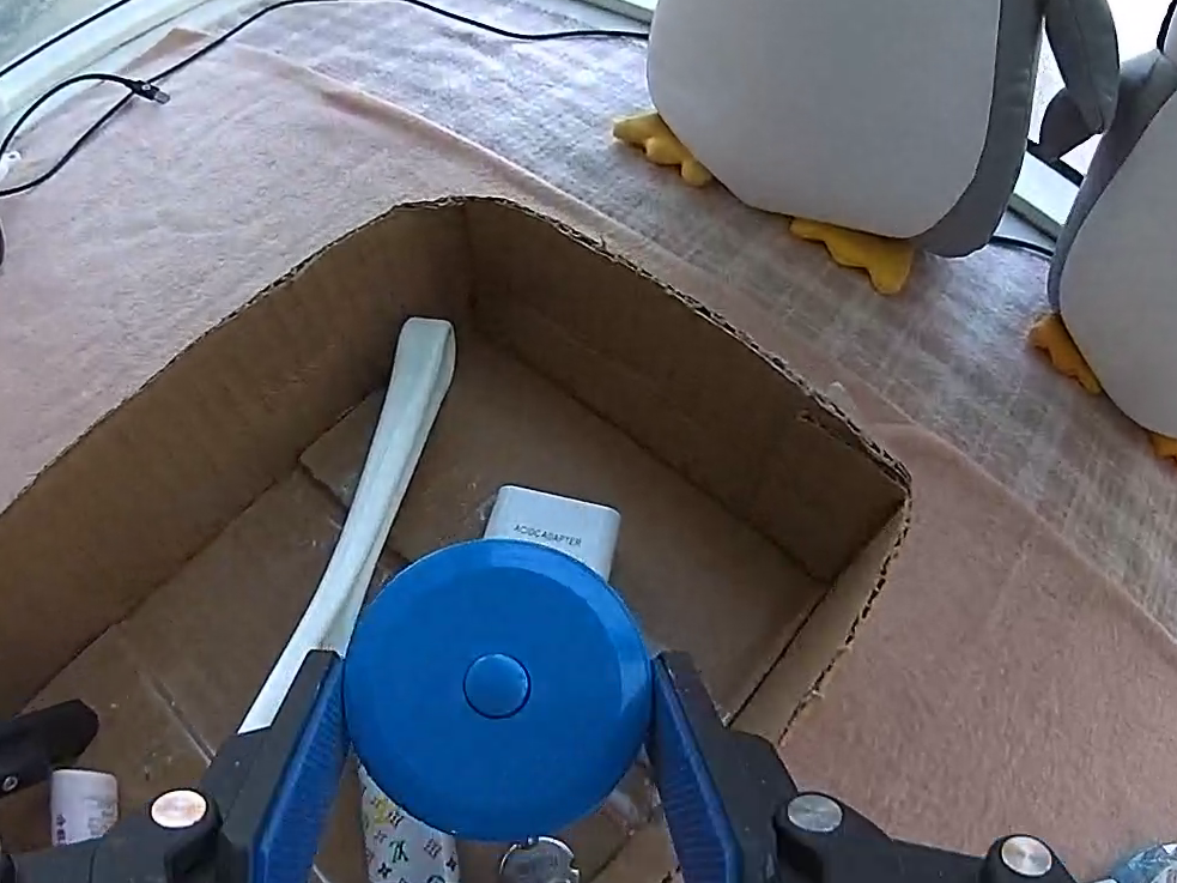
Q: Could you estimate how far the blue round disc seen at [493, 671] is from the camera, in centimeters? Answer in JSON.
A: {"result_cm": 10.8}
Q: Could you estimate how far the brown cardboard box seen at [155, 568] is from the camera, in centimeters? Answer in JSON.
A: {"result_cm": 21.4}
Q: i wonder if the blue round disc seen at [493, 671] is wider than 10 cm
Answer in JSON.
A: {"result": false}
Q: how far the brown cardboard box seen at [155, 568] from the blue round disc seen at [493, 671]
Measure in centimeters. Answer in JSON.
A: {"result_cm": 15.0}
